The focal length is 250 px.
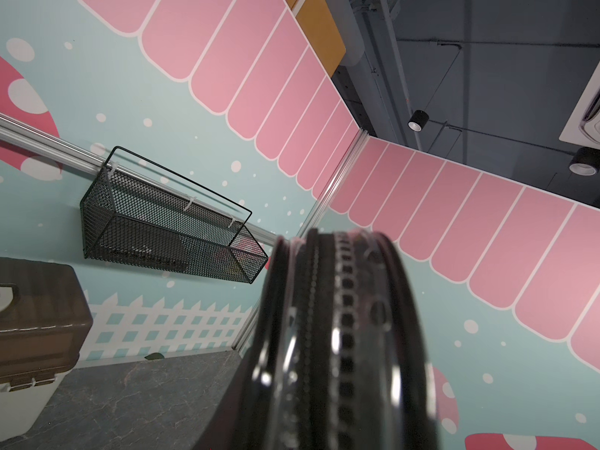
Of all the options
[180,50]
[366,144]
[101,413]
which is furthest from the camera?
[366,144]

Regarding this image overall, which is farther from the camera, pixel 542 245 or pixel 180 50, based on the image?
pixel 542 245

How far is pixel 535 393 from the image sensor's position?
1.864ft

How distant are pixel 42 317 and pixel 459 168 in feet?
3.283

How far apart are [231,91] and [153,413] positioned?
72.4 centimetres

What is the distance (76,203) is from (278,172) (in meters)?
0.496

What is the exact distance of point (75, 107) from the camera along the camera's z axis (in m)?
0.421

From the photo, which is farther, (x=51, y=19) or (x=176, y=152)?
(x=176, y=152)

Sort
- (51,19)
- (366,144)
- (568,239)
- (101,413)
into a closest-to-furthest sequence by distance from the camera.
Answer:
(51,19), (101,413), (568,239), (366,144)

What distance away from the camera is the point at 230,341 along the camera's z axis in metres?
0.996

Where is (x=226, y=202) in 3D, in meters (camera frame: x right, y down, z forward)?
(-0.205, -0.059, 0.700)

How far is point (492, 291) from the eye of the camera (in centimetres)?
65.2

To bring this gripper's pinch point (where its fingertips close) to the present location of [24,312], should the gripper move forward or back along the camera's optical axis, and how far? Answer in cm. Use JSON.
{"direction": "forward", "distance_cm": 26.8}

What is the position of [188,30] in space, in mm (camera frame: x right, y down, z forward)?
(-220, -359, 484)

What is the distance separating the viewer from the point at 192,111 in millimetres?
551

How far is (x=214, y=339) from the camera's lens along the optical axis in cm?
92.5

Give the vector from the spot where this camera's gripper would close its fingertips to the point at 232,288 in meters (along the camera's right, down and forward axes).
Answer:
(-0.236, 0.159, 0.788)

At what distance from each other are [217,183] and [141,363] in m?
0.496

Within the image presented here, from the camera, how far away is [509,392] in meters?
0.591

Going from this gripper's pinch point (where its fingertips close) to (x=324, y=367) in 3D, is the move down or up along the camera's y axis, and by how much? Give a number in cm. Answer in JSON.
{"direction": "up", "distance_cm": 2.1}

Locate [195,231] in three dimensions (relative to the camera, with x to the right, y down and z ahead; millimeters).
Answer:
(-270, 15, 653)

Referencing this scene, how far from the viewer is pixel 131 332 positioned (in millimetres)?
677

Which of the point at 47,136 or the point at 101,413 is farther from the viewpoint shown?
the point at 101,413

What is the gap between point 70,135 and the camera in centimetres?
43.1

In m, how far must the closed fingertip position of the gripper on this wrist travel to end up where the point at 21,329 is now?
0.471

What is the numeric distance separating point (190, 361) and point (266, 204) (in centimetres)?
51.7

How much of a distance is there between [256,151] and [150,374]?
2.055 feet
